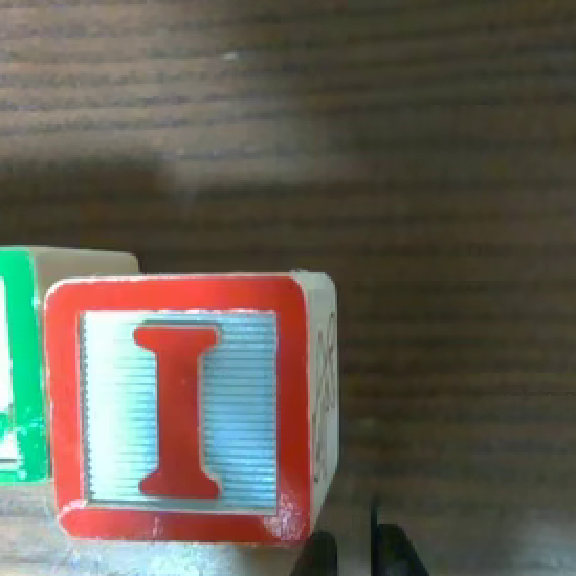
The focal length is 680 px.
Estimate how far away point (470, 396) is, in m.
0.102
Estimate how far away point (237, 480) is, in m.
0.075
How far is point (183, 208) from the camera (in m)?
0.104
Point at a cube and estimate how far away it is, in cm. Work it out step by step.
Location: (191, 357)
Opposite edges: (189, 275), (194, 539)
Apparent span = √((194 − 189)² + (539 − 275)²) = 264 px
Real span ≈ 2.9 cm
Distance = focal length × real span / apparent span = 680 × 2.9 / 264 = 7.5 cm
